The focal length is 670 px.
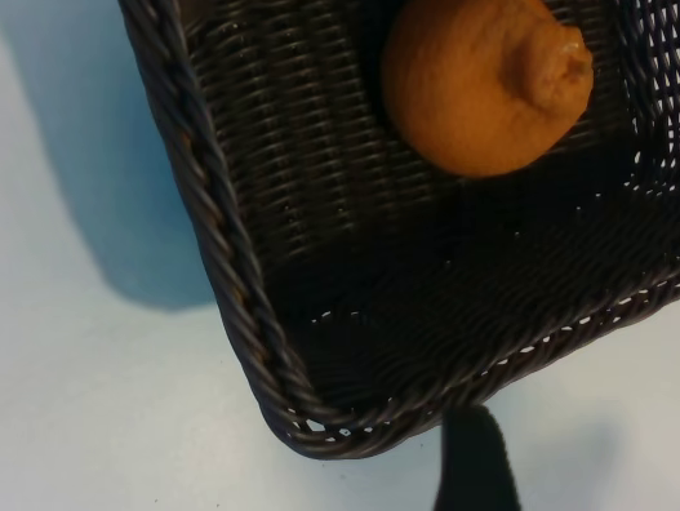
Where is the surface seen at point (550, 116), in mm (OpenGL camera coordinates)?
(64, 42, -201)

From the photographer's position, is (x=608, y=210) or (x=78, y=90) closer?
(x=78, y=90)

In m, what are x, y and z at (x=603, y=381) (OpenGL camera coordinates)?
(0.118, -0.056, -0.304)

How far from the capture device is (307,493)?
0.800 feet

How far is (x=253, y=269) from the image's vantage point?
156 mm

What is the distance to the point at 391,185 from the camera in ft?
0.743

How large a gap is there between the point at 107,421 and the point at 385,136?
0.126 metres

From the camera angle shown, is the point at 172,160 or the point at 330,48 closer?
the point at 172,160

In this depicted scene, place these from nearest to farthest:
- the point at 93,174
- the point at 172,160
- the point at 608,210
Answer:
the point at 172,160, the point at 93,174, the point at 608,210

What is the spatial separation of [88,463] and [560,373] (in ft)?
0.627

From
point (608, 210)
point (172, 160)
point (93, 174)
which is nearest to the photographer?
point (172, 160)

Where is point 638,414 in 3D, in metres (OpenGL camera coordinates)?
(0.139, -0.074, -0.318)

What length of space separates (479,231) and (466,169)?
0.034m

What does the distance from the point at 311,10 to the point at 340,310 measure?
9.6cm

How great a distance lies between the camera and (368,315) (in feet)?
0.710

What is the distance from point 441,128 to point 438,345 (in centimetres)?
6.5

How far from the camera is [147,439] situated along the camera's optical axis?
212 millimetres

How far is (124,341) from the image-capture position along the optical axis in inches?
8.03

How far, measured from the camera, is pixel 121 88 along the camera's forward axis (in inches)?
7.56

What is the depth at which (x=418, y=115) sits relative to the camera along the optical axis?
0.202 metres

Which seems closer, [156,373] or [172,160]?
[172,160]

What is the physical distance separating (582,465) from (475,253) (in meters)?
0.132

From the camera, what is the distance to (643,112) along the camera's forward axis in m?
0.259
